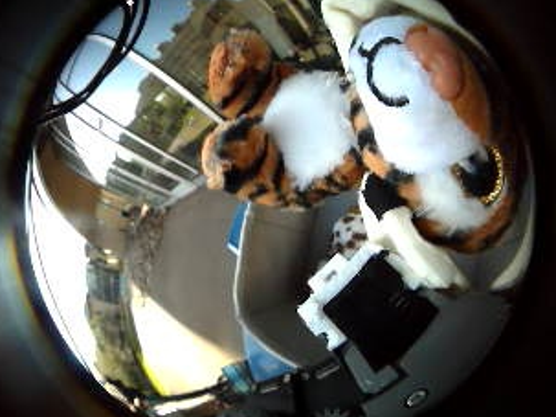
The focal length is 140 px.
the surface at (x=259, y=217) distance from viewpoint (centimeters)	16.2
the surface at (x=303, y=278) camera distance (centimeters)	22.5
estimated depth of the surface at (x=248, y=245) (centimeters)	15.0
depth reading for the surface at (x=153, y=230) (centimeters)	328.4
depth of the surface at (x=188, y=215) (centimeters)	234.2
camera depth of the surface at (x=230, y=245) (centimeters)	81.7
